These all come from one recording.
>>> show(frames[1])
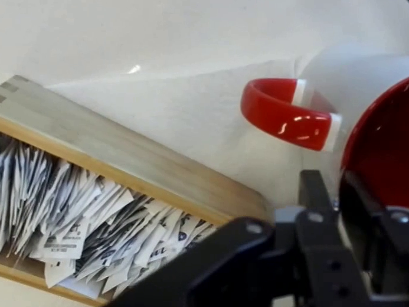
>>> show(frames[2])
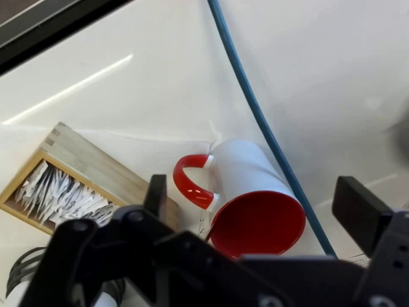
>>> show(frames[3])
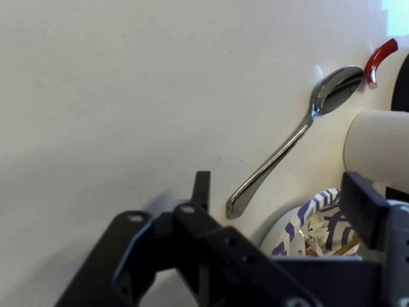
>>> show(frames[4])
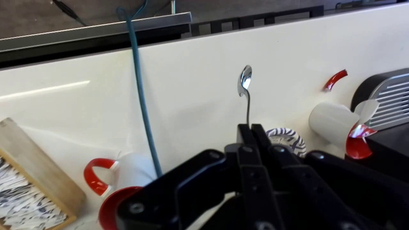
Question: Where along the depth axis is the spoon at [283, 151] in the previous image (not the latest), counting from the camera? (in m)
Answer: 0.247 meters.

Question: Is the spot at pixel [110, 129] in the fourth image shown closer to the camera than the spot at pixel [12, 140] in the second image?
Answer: No.

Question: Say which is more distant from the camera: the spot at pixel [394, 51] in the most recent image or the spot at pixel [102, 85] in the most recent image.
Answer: The spot at pixel [394, 51] in the most recent image.

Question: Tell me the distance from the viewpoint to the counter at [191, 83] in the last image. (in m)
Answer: 0.408 meters.

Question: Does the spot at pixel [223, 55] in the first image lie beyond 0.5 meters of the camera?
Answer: No.

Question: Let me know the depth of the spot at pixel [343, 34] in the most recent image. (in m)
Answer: 0.452 meters.

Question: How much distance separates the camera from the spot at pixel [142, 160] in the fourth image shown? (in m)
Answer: 0.413 meters.

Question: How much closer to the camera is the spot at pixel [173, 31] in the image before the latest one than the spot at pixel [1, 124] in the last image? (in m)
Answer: 0.165 meters.

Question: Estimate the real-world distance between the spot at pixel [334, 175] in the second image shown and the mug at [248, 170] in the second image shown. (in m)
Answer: 0.170 meters.

